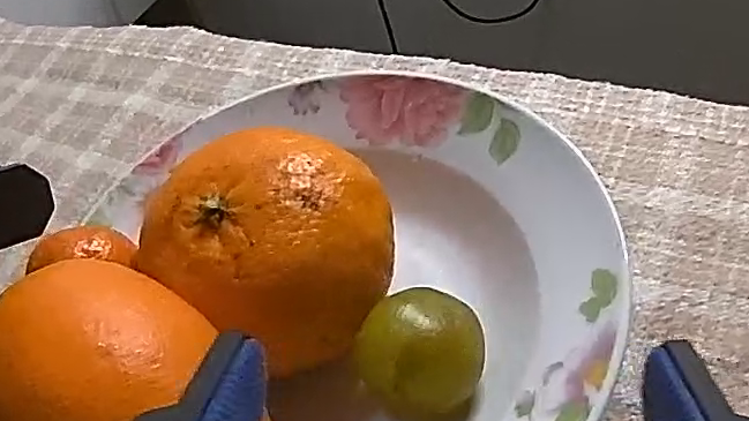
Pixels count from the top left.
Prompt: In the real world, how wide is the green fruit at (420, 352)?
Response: I'd put it at 3.4 centimeters.

